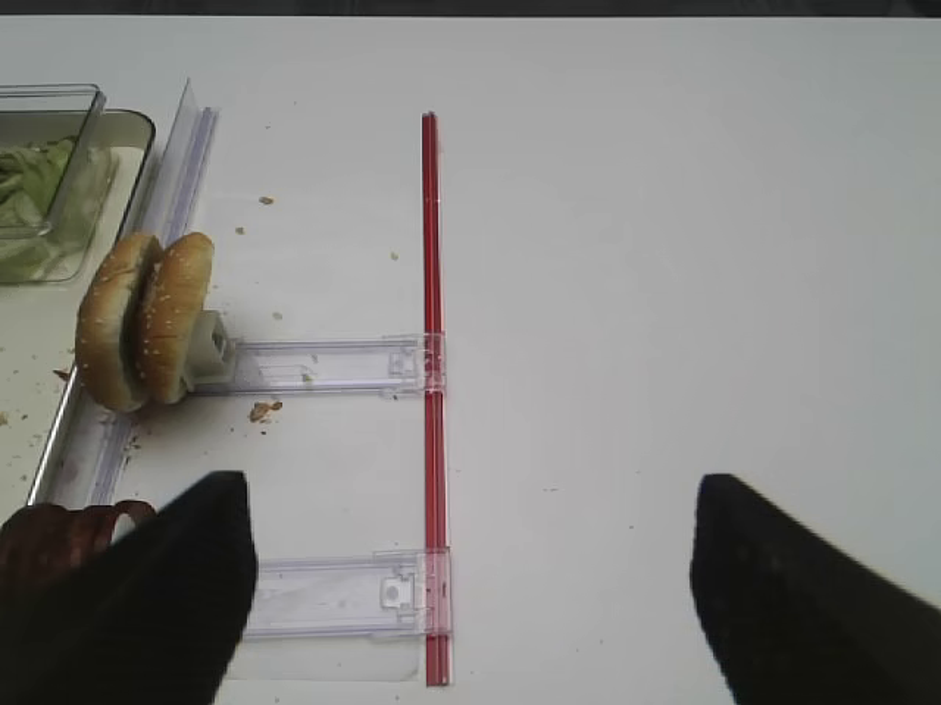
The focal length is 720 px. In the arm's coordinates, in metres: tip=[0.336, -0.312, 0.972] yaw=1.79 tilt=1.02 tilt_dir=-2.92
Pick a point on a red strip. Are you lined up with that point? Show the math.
Red strip: at (430, 398)
Spot straight below the gripper: below the image
Error right in the image ~ -0.021 m
Error up in the image ~ 0.163 m
Image right, in the arm's axes = (cos(yaw), sin(yaw)) = (cos(1.79), sin(1.79)) = (-0.217, 0.976)
Image up, in the arm's axes = (-sin(yaw), cos(yaw)) = (-0.976, -0.217)
Move = error right * image right + error up * image up = -0.021 * (-0.217, 0.976) + 0.163 * (-0.976, -0.217) = (-0.155, -0.056) m
Target = tip + move = (0.336, -0.312) + (-0.155, -0.056) = (0.181, -0.368) m
Length of the move = sqrt((-0.155)**2 + (-0.056)**2) = 0.165 m
Lined up (within 0.02 m)? 0.165 >= 0.02, so no
